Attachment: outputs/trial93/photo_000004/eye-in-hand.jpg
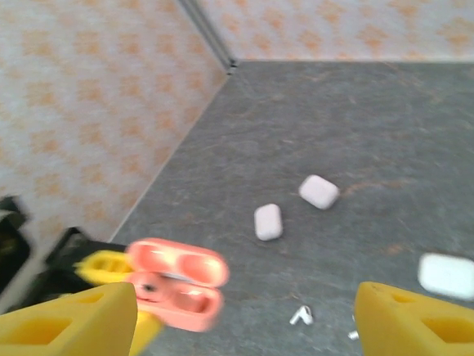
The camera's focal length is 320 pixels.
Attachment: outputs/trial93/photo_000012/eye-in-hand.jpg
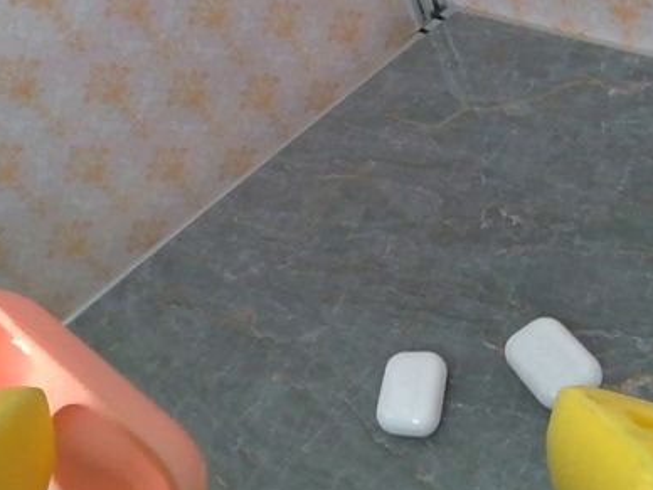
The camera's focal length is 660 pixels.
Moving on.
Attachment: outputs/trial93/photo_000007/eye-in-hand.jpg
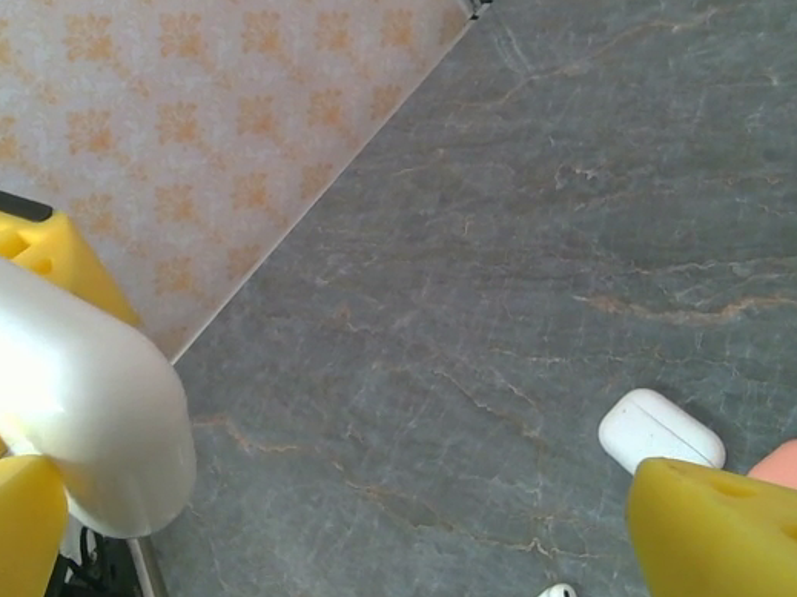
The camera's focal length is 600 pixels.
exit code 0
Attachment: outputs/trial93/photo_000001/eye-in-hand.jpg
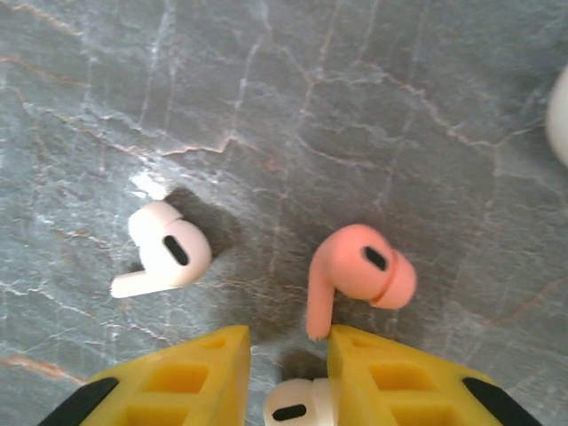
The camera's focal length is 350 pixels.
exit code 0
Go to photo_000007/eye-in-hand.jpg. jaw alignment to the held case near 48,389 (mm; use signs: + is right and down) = [-42, -19]
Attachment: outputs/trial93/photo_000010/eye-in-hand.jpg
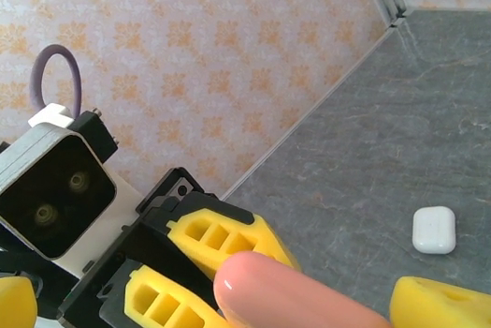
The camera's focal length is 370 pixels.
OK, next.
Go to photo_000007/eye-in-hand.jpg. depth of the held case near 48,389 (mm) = 84
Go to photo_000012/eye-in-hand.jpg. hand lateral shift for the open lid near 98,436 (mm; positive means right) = -30
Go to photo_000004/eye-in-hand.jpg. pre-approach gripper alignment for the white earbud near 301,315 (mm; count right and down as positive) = [75, 276]
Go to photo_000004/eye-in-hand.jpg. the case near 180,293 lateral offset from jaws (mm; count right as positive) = -39
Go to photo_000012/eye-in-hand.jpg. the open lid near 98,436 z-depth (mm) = 98
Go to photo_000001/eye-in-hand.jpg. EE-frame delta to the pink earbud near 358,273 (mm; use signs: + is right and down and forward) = [15, -28, -8]
